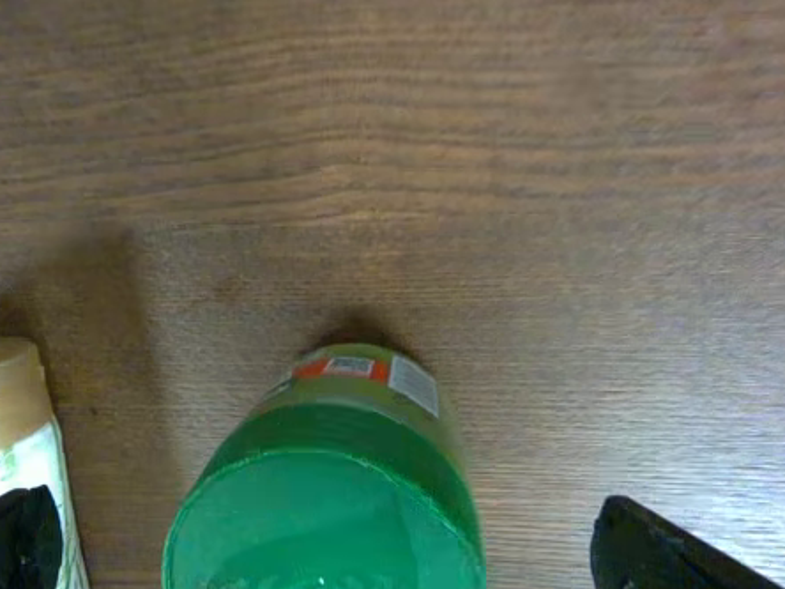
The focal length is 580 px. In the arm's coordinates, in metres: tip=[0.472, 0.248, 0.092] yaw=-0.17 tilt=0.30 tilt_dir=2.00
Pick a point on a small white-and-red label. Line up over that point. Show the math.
Small white-and-red label: pixel (359, 368)
Spot straight below the gripper: (325, 483)
Offset right in the picture ≈ 0.001 m
Offset up in the picture ≈ 0.009 m
Picture right, in the arm's axes = (cos(yaw), sin(yaw)) = (cos(-0.17), sin(-0.17)) = (0.986, -0.169)
Picture up, in the arm's axes = (-sin(yaw), cos(yaw)) = (0.169, 0.986)
Move = offset right × picture right + offset up × picture up = 0.001 × (0.986, -0.169) + 0.009 × (0.169, 0.986) = (0.003, 0.009) m
Target = tip + move = (0.472, 0.248) + (0.003, 0.009) = (0.475, 0.257) m
Length of the move = √(0.003² + 0.009²) = 0.009 m
Lined up already (within 0.02 m)? 0.009 < 0.02, so yes
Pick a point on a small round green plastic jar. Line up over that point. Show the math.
Small round green plastic jar: pixel (326, 529)
Spot straight below the gripper: (325, 483)
Offset right in the picture ≈ 0.001 m
Offset up in the picture ≈ -0.009 m
Picture right, in the arm's axes = (cos(yaw), sin(yaw)) = (cos(-0.17), sin(-0.17)) = (0.986, -0.169)
Picture up, in the arm's axes = (-sin(yaw), cos(yaw)) = (0.169, 0.986)
Move = offset right × picture right + offset up × picture up = 0.001 × (0.986, -0.169) + (-0.009) × (0.169, 0.986) = (-0.001, -0.009) m
Target = tip + move = (0.472, 0.248) + (-0.001, -0.009) = (0.471, 0.239) m
Length of the move = √((-0.001)² + (-0.009)²) = 0.009 m
Lined up already (within 0.02 m)? 0.009 < 0.02, so yes
